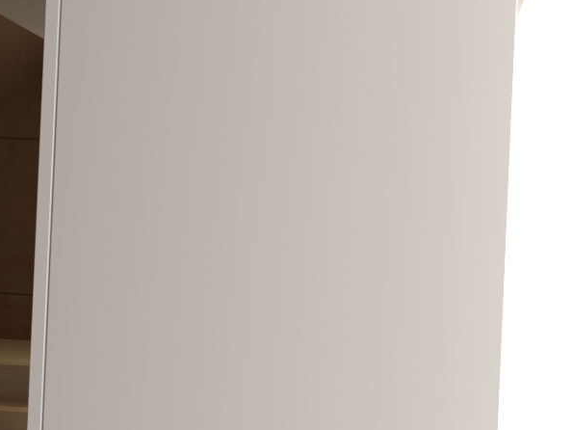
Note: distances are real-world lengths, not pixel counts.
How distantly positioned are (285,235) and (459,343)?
252mm

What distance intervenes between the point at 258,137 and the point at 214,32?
0.48ft

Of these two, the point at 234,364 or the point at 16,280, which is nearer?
the point at 234,364

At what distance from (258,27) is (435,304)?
0.41m

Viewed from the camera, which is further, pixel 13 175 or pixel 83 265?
pixel 13 175

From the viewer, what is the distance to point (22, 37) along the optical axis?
5462 mm

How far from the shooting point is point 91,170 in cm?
112

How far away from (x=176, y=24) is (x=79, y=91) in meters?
0.15

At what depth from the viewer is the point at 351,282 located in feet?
3.45

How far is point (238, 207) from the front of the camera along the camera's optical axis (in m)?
1.08

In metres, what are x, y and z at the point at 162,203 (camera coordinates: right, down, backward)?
(-0.16, -0.01, -1.10)

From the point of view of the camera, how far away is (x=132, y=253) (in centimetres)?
110

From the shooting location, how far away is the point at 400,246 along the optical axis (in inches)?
41.1

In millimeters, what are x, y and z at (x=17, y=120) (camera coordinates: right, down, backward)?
(-1677, -590, -5440)

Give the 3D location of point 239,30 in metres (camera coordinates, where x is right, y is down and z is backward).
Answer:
(-0.06, -0.23, -1.09)

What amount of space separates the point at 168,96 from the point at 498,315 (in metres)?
0.50

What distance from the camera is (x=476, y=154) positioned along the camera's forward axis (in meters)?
1.03

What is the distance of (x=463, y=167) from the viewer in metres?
1.04

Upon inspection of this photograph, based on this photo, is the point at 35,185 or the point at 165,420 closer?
the point at 165,420

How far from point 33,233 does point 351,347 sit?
15.2ft

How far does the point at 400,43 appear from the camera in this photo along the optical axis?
106 centimetres
